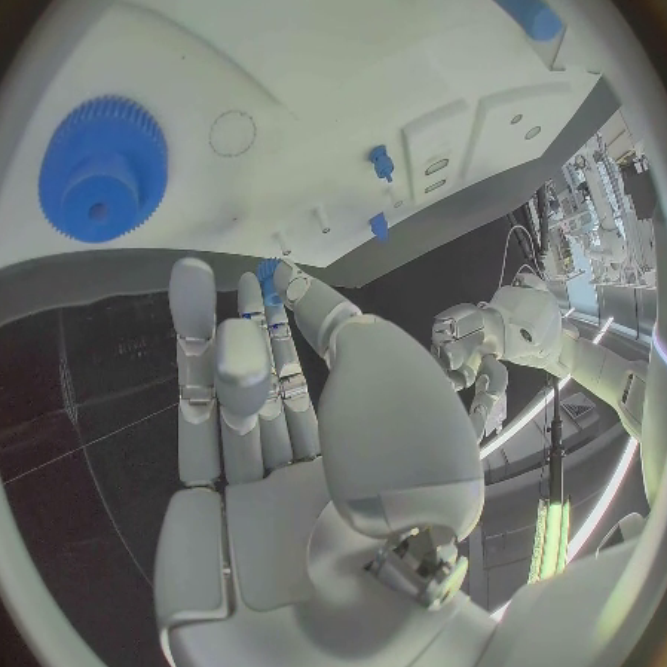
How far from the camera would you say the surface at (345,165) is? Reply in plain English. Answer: Measured from the camera, the surface at (345,165) is 12.7cm away.
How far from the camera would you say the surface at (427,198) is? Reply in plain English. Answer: Measured from the camera, the surface at (427,198) is 21.2cm away.
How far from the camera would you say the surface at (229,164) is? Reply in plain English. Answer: Measured from the camera, the surface at (229,164) is 8.5cm away.
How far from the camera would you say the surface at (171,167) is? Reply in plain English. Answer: Measured from the camera, the surface at (171,167) is 6.5cm away.
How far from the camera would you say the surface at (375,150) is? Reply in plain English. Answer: Measured from the camera, the surface at (375,150) is 12.0cm away.
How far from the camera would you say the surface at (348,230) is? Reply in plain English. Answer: Measured from the camera, the surface at (348,230) is 23.9cm away.
